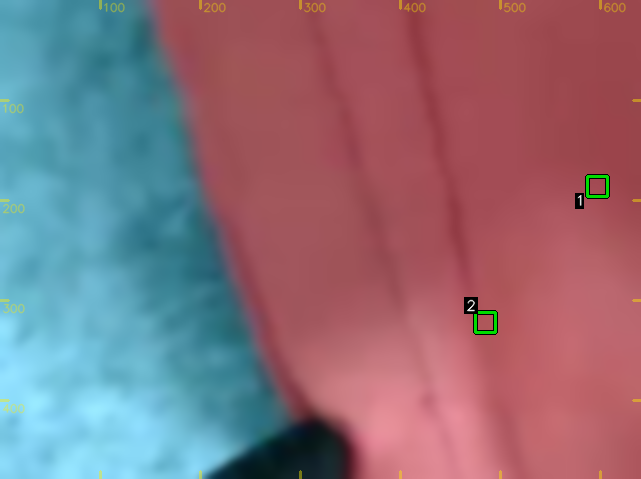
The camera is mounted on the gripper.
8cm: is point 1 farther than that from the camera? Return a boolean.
True
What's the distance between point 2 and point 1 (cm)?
1.8cm
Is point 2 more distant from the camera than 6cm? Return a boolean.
True
